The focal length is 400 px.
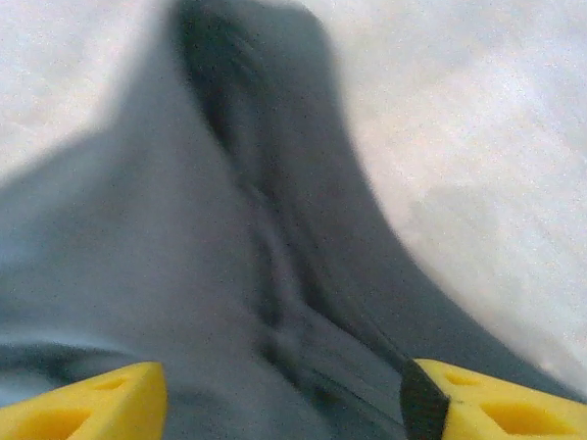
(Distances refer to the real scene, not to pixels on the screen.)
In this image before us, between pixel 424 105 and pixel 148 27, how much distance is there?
127mm

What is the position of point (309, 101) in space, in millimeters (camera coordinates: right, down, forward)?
(6, -44, 151)

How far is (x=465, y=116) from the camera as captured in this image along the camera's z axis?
0.446 ft

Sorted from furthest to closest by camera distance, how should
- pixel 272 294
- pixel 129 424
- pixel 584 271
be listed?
pixel 272 294
pixel 584 271
pixel 129 424

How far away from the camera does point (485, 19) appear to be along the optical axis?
0.439 ft

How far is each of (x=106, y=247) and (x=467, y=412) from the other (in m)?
0.167

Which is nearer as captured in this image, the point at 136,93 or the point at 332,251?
the point at 332,251

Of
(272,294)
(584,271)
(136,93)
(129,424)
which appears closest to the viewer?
(129,424)

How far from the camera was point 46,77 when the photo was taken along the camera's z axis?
0.202 metres

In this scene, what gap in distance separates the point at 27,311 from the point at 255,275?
136 millimetres

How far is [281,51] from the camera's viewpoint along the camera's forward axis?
0.155 metres

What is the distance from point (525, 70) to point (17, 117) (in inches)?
9.31

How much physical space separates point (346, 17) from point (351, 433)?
15.1 cm

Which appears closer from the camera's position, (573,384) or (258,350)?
(573,384)

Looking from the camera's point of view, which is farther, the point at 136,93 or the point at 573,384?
the point at 136,93

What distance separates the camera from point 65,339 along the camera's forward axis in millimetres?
193

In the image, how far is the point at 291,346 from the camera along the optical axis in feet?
0.491

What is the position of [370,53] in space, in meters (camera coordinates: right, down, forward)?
(0.027, -0.060, 0.146)

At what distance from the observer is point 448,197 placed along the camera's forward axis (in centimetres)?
13.8

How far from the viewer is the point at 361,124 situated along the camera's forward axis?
0.148m

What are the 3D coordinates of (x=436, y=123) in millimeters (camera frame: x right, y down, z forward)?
(49, -33, 139)

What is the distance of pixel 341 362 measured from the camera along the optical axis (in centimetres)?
14.4

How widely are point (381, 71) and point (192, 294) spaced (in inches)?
4.48
